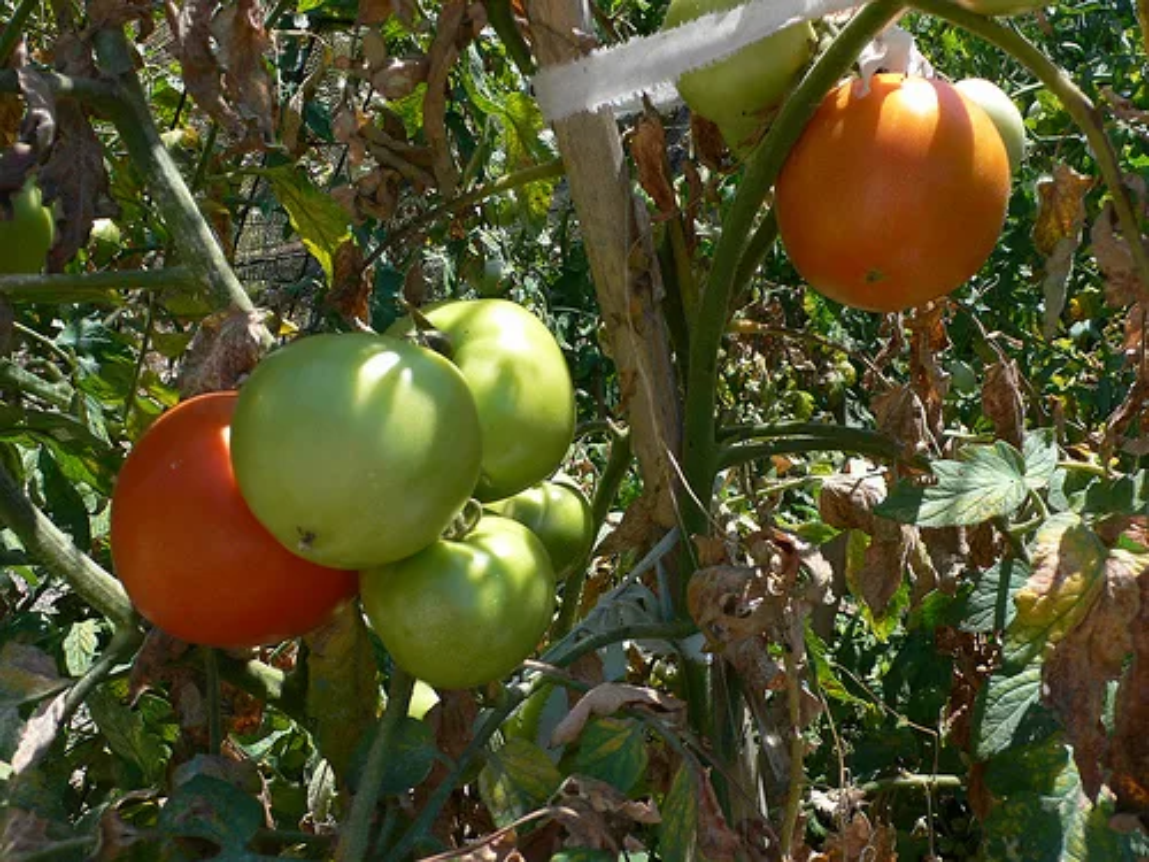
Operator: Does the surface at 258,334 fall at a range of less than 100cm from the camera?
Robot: yes
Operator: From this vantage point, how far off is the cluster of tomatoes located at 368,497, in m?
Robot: Depth: 0.556m.
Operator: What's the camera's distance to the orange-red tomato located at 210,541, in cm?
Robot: I'd say 58.9cm.
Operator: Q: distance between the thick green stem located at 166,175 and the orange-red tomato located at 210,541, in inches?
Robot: Straight line: 4.7in.
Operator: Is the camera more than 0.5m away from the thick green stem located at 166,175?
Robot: yes
